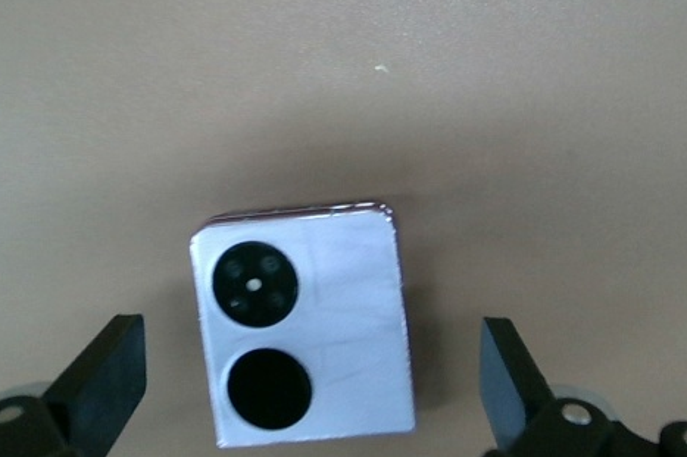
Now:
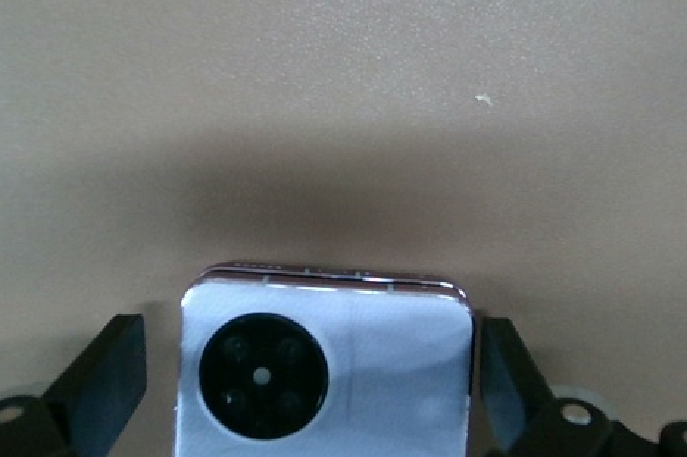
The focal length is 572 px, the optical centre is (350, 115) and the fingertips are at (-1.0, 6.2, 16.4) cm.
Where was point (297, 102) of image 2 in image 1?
[249, 93]
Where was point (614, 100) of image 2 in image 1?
[476, 53]
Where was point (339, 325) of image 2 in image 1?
[300, 242]
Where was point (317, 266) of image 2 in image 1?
[282, 207]
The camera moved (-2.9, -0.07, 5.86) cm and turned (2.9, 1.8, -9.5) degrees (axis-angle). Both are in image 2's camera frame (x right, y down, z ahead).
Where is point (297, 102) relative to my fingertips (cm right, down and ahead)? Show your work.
Same point in image 1: (249, 93)
Lens distortion: small
With the camera's turn undone = (249, 93) rotated by (-2.9, -1.8, 9.5) degrees = (233, 104)
Shift in x = 233 - 297 = -64 px
Pixels from centre = 233 - 350 = -117 px
Depth = (focal length × move right - pixels from centre × move ahead) / shift = (572 × (-2.9) - (-117) × 5.86) / (-64) = (-1658.8 - (-685.62)) / (-64) = -973.18 / (-64) = 15.2 cm
Right of the camera = (x - centre x) × depth / focal length = (297 - 350) × 15.2 / 572 = -1.4 cm
Down from the camera = (y - centre y) × depth / focal length = (102 - 115) × 15.2 / 572 = -0.3 cm
Offset = (right, down, depth) - fingertips = (-1.4, -0.3, 15.2) - (-1.0, 6.2, 16.4) = (-0.4, -6.5, -1.2) cm
Between the fingers? no
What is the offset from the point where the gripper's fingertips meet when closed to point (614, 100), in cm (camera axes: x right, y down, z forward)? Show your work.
Same point in image 1: (476, 53)
Lens distortion: small
With the camera's turn undone = (476, 53) rotated by (-2.9, -1.8, 9.5) degrees = (463, 102)
Shift in x = 463 - 614 = -151 px
Pixels from centre = 463 - 350 = 113 px
Depth = (focal length × move right - pixels from centre × move ahead) / shift = (572 × (-2.9) - 113 × 5.86) / (-151) = (-1658.8 - 662.18) / (-151) = -2320.98 / (-151) = 15.4 cm
Right of the camera = (x - centre x) × depth / focal length = (614 - 350) × 15.4 / 572 = 7.1 cm
Down from the camera = (y - centre y) × depth / focal length = (100 - 115) × 15.4 / 572 = -0.4 cm
Offset = (right, down, depth) - fingertips = (7.1, -0.4, 15.4) - (-1.0, 6.2, 16.4) = (8.1, -6.6, -1.0) cm
Between the fingers? no
